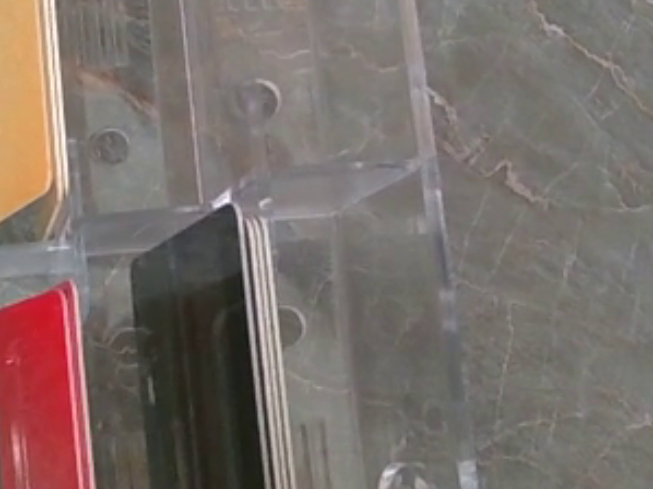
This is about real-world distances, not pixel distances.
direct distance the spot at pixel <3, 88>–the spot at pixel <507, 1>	137 millimeters.
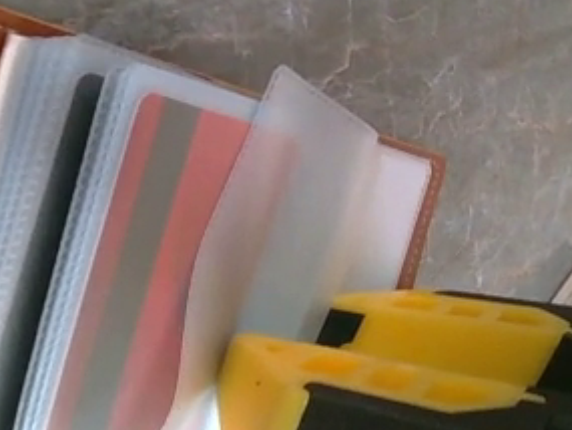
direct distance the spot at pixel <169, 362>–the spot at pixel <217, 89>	57 millimeters.
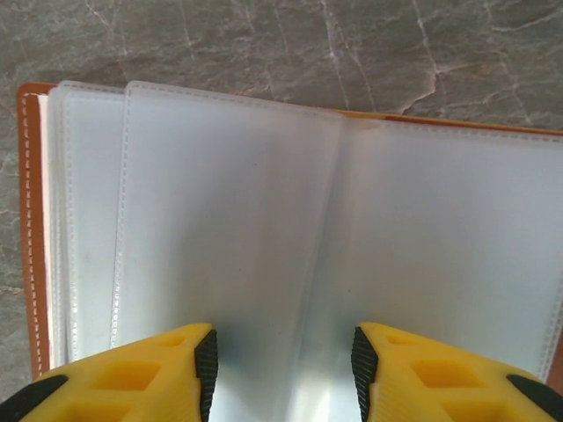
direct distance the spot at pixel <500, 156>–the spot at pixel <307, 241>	51 millimeters.
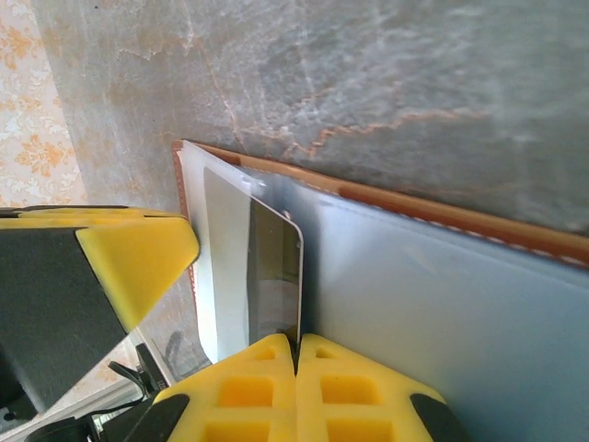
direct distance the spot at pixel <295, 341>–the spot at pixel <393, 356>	29 millimeters.
